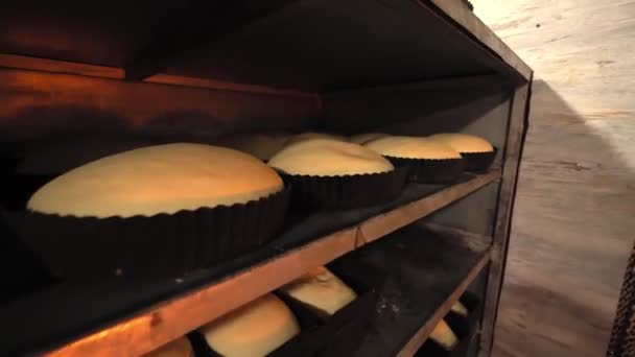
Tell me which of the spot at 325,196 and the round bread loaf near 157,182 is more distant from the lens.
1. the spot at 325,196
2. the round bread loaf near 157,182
1
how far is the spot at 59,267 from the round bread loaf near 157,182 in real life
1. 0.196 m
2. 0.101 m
2
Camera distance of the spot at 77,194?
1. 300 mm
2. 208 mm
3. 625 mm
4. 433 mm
1
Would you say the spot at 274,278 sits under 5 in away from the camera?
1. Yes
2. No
2
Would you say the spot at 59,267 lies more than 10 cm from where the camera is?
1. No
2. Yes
2
